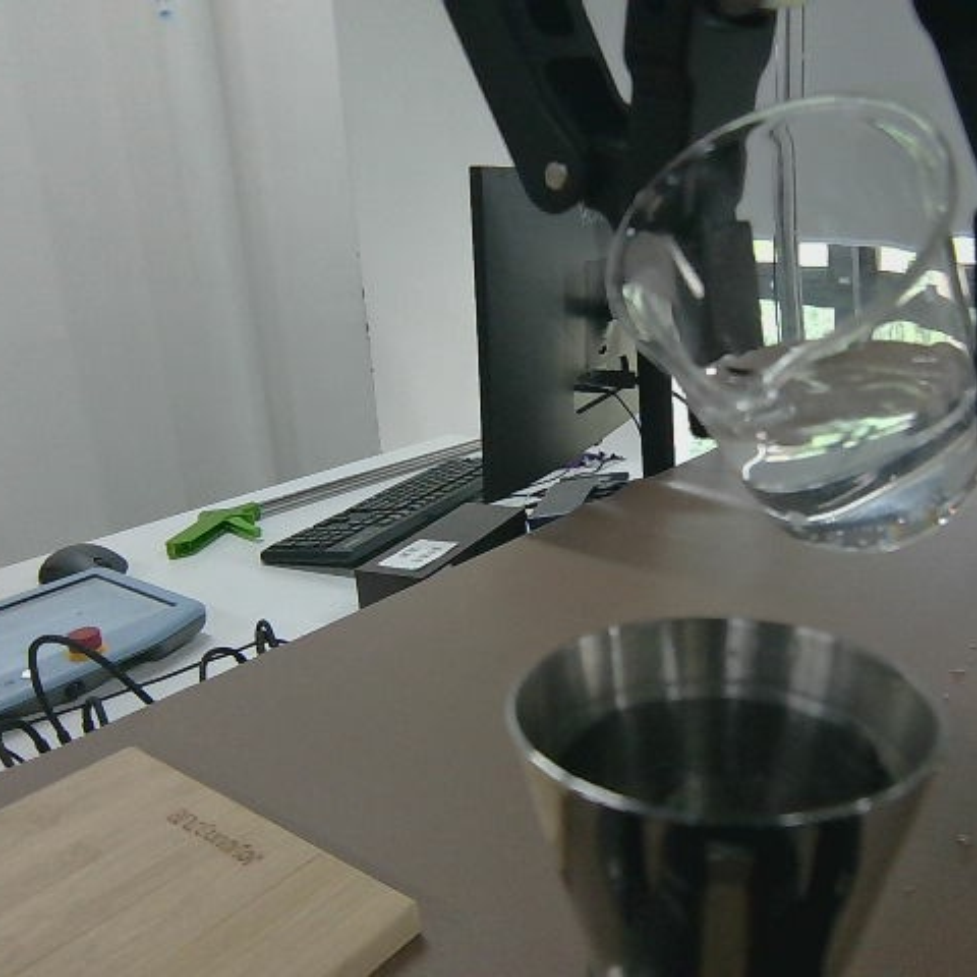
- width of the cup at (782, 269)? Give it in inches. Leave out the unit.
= 2.0
